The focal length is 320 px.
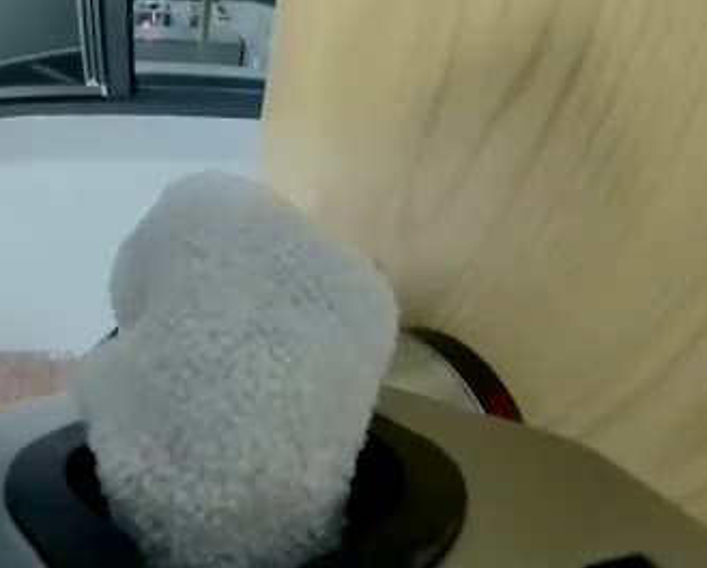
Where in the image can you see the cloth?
[246, 379]

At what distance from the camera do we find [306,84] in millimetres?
298

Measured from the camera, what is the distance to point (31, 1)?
396 millimetres

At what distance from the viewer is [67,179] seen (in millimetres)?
534

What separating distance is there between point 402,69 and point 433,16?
3.8 centimetres

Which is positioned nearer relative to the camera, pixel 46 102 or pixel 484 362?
pixel 484 362

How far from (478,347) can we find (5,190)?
0.956 metres

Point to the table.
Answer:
(626, 130)

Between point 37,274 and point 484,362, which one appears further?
point 37,274

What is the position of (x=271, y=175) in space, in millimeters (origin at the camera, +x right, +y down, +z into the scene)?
(-112, -155, 439)

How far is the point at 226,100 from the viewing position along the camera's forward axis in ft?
2.723

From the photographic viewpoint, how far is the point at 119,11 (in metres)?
0.467

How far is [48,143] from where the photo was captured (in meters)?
0.505

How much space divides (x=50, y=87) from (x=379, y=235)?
98.5 cm

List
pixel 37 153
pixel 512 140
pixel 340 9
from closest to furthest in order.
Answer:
1. pixel 512 140
2. pixel 340 9
3. pixel 37 153

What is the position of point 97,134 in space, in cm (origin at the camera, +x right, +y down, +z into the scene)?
(-63.3, -36.5, 58.6)

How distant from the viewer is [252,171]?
728mm

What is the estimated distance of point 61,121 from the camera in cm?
55.3

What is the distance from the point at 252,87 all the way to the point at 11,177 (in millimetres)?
810
